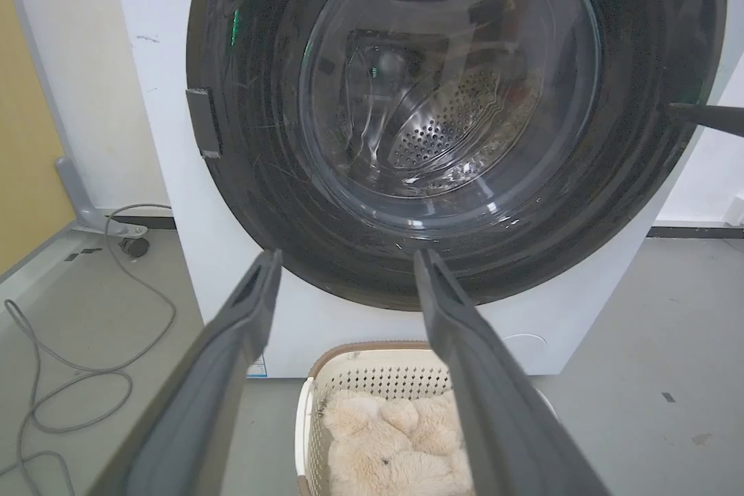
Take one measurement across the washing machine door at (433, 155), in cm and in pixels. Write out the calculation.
True size: about 49.1 cm
Endpoints: (203, 155), (680, 155)
Size in the image = 680 - 203 = 477 px
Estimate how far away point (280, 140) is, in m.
0.356
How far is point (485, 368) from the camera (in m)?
0.064
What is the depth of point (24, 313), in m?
0.744
